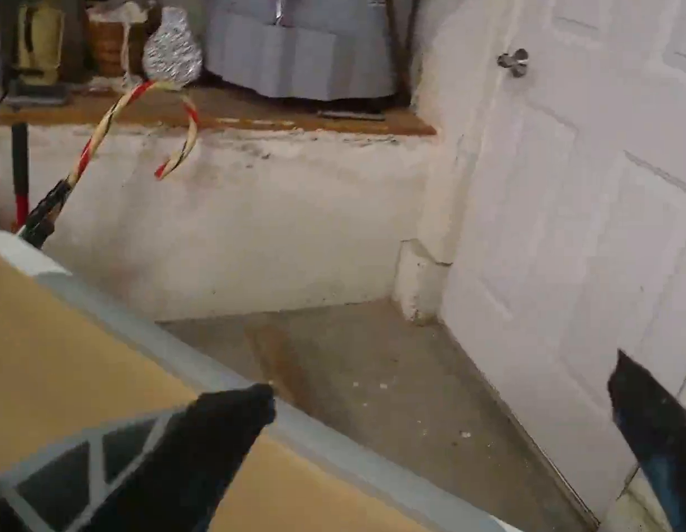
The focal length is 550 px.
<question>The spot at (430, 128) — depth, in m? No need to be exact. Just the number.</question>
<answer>1.62</answer>
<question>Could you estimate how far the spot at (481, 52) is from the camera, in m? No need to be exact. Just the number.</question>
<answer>1.38</answer>
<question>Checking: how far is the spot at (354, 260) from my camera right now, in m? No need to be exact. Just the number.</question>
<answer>1.71</answer>
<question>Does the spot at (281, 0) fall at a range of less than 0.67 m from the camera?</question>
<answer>No.</answer>
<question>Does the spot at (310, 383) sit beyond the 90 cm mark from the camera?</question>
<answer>Yes.</answer>
